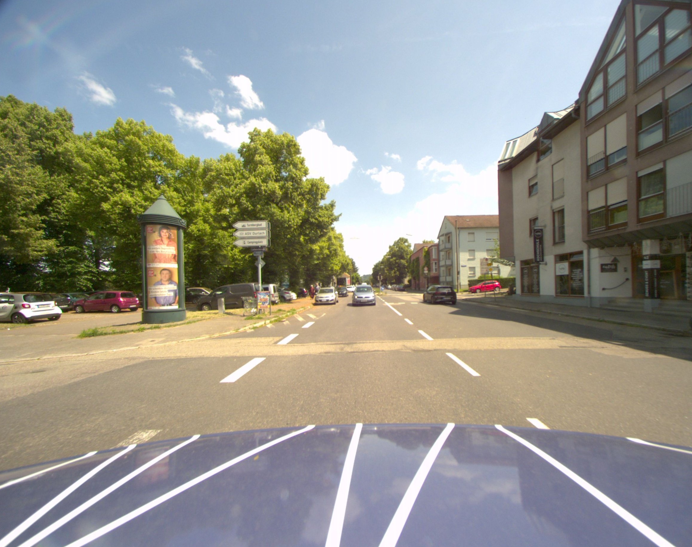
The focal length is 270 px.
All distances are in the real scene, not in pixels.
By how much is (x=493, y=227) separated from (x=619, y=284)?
32.3m

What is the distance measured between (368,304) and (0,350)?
667 inches

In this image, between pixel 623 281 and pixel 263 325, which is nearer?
pixel 263 325

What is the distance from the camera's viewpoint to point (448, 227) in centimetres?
4683

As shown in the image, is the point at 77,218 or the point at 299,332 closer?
the point at 299,332

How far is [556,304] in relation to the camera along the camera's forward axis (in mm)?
16107

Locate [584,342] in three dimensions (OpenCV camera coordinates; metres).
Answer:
(6.94, 1.99, 7.41)

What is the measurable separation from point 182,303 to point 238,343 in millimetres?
5026

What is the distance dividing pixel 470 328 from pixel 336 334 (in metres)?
5.23

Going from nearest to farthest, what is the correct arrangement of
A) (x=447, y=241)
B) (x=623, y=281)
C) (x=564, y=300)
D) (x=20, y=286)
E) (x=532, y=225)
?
(x=623, y=281), (x=564, y=300), (x=532, y=225), (x=20, y=286), (x=447, y=241)

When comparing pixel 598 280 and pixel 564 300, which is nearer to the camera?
pixel 598 280

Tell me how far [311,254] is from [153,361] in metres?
27.2

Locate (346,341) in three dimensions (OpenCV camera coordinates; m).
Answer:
(0.04, 2.08, 8.16)

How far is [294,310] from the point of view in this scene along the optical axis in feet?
55.9

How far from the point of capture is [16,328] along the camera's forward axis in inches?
504

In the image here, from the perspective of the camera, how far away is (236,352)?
24.3ft

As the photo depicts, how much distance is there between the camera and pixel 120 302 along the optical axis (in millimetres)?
19027

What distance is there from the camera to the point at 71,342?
9816mm

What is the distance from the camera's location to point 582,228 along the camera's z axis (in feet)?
46.9

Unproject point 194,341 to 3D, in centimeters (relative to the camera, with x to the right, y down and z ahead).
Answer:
(-506, 231, 929)

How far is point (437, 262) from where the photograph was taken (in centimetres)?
5186

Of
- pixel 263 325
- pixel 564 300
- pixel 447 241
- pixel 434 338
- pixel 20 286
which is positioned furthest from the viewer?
pixel 447 241

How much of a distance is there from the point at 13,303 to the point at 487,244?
1917 inches
